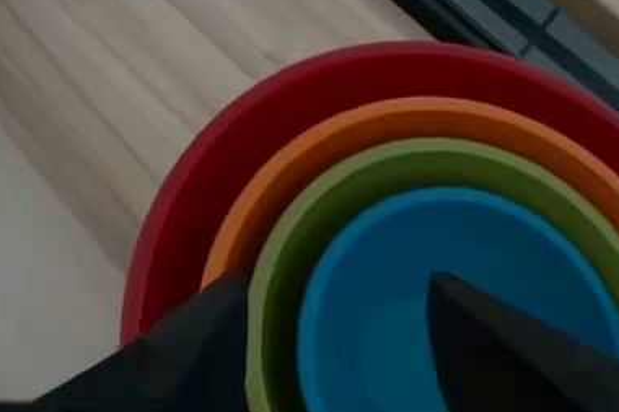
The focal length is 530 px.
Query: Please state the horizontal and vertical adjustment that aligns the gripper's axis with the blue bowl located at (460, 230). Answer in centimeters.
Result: Move 7.4 cm right and 4.9 cm down.
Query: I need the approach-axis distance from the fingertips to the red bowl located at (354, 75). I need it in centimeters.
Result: About 15.0 cm, forward only.
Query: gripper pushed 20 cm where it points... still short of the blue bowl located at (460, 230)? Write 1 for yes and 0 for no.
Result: 0
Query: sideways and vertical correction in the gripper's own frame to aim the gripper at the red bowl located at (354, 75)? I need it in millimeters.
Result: It's 21 mm right and 23 mm up in the gripper's frame.
